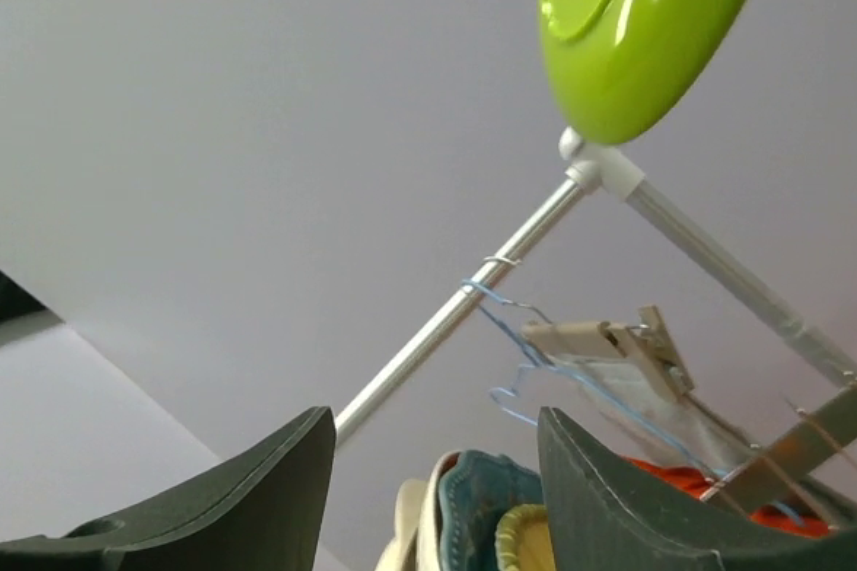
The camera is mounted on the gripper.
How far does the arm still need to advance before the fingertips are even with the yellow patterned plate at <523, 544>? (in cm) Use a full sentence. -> Depth-wise, along the approach, the yellow patterned plate at <523, 544> lies in front of the fingers by 0.6 centimeters.
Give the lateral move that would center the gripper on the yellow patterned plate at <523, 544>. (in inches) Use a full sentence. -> The off-center distance of the yellow patterned plate at <523, 544> from the gripper centerline is 1.3 inches to the right.
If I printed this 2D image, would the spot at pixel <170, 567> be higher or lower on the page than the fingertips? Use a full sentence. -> The spot at pixel <170, 567> is lower in the 2D image.
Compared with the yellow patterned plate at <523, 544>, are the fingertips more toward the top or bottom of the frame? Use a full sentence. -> The fingertips are nearer the top of the frame than the yellow patterned plate at <523, 544>.
